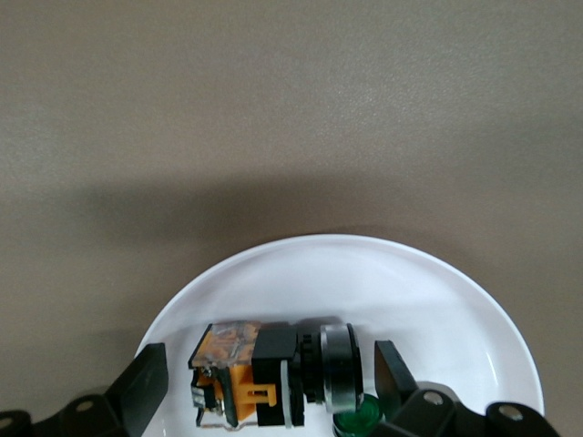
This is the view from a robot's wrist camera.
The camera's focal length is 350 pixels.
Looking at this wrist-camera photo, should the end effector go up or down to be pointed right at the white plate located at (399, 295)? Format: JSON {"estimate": "up"}
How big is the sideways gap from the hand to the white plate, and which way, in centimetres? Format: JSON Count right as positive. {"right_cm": 5.8}
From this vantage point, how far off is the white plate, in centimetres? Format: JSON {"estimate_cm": 15.5}
